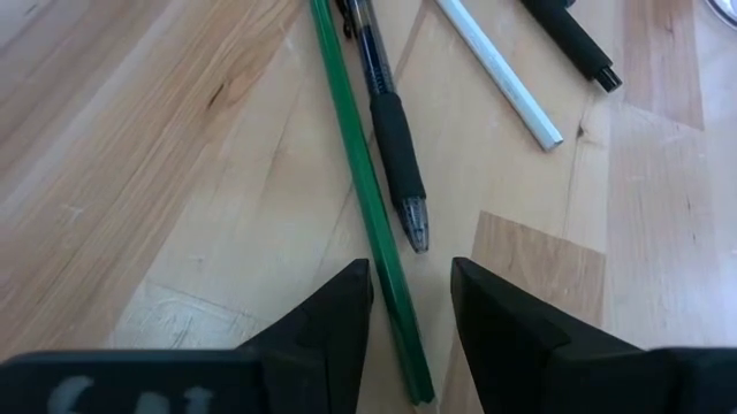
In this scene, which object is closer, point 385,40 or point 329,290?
point 329,290

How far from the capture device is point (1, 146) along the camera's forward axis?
91mm

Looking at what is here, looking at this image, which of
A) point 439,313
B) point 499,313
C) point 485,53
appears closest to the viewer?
point 499,313

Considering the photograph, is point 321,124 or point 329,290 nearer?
point 329,290

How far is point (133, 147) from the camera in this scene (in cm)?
9.6

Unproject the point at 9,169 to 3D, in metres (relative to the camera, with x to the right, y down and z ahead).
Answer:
(-0.088, -0.010, 0.089)

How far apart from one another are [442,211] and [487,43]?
2.38 inches

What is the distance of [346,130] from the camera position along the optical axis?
4.12 inches

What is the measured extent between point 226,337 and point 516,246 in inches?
3.02

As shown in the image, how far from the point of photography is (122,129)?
3.83 inches

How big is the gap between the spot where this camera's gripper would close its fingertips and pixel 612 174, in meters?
0.070

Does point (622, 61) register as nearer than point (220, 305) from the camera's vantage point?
No

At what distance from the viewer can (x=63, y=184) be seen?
0.091 meters

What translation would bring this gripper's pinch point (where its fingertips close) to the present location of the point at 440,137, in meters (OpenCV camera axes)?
(0.010, -0.041, 0.000)

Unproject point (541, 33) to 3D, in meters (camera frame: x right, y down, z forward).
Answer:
(0.059, -0.062, 0.129)

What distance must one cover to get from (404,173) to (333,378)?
56mm

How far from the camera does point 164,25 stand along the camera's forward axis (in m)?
0.108

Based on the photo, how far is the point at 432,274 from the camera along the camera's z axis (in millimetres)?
96

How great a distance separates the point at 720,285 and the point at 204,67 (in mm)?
160

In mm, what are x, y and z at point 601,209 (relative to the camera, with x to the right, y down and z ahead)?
(67, 0, 108)

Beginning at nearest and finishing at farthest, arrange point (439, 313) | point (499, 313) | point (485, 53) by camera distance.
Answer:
point (499, 313), point (439, 313), point (485, 53)

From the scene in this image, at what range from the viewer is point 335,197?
10.0cm

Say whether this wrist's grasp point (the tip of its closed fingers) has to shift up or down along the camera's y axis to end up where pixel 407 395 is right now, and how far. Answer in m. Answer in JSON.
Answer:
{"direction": "down", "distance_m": 0.024}

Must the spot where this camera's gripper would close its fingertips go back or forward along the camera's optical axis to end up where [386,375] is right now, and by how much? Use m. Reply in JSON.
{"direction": "back", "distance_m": 0.023}

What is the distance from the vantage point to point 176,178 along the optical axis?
9.5 cm

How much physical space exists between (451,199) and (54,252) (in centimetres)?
9.8

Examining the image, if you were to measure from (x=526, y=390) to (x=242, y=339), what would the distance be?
0.197 ft
